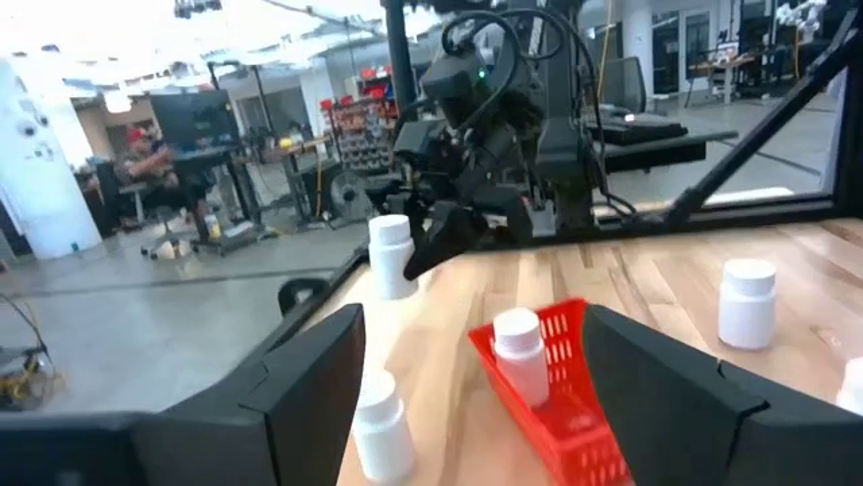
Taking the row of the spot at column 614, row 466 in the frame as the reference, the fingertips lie above it.
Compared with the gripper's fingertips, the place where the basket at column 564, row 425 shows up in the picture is lower.
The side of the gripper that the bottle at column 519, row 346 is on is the right.
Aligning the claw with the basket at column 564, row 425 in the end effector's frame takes 9 cm to the right and 18 cm down.
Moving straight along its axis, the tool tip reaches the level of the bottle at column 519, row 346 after 19 cm.
